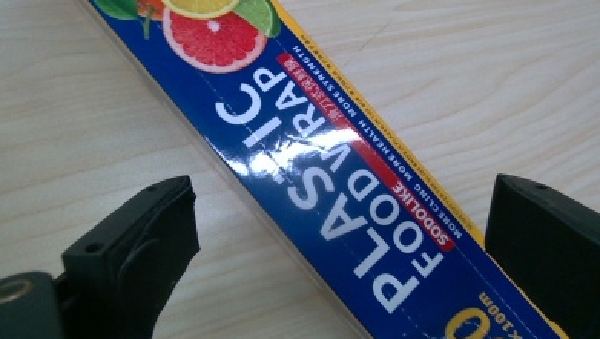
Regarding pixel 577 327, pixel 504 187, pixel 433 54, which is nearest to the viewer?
pixel 577 327

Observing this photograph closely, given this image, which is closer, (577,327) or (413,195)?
(577,327)

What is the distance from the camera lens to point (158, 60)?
0.12 metres

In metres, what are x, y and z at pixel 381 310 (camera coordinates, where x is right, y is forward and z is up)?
(0.027, 0.110, -0.047)

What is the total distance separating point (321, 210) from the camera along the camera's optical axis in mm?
113

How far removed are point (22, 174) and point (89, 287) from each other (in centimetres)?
10.4

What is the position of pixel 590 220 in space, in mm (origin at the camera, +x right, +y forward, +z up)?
(61, 68, -11)

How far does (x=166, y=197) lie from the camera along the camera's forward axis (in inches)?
3.25

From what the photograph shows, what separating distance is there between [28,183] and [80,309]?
0.328 feet

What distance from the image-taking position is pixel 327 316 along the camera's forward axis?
0.14 m

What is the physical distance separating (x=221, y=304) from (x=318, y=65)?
10.4cm

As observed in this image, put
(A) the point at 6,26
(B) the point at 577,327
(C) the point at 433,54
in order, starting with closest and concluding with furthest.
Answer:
(B) the point at 577,327 < (A) the point at 6,26 < (C) the point at 433,54

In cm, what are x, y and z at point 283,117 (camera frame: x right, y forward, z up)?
(-0.6, 11.8, 1.9)

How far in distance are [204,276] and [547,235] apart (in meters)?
0.12

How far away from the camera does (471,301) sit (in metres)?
0.12

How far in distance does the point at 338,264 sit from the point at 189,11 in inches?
4.10

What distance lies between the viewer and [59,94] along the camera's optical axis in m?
0.14

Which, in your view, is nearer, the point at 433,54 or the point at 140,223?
the point at 140,223

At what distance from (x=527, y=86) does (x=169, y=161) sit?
20.4 centimetres

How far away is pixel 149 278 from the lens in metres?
0.07

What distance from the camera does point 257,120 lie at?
0.12 meters

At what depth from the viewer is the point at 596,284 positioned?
6.2 cm

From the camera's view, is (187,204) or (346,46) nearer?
(187,204)
